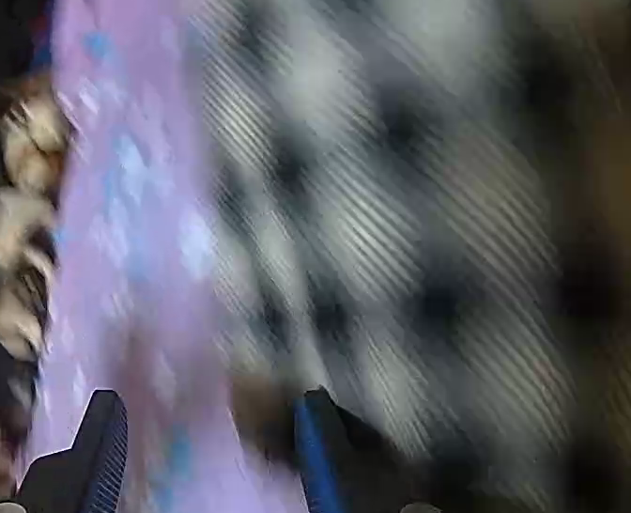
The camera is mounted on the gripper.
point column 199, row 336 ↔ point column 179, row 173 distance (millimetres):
84
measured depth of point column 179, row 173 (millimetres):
252
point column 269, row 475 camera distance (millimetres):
150
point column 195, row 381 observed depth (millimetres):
200
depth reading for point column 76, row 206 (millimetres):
461
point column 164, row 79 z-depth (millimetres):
302
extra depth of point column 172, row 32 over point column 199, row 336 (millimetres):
104
